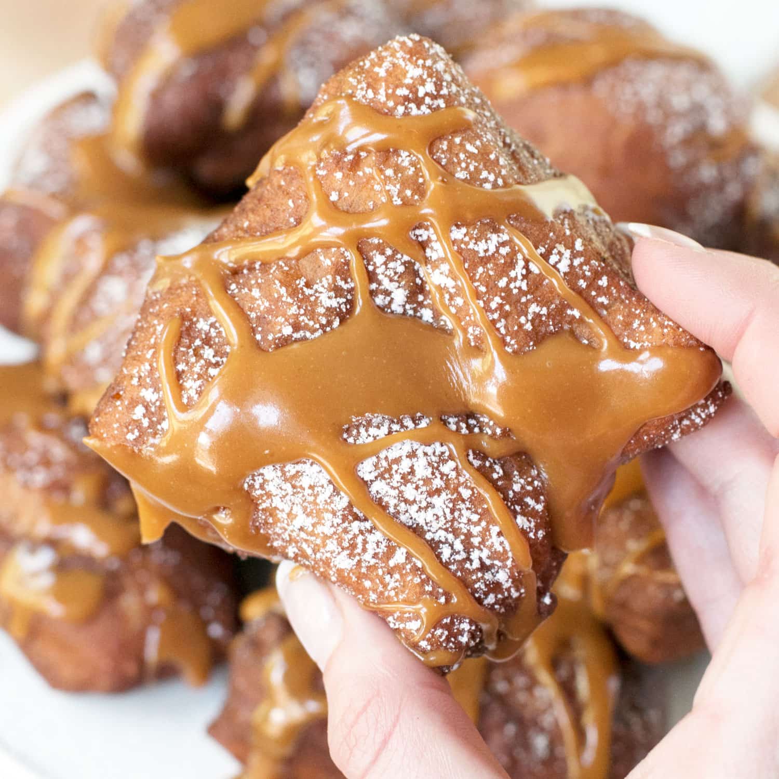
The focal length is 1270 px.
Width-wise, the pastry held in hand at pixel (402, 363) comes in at 7.2 centimetres.
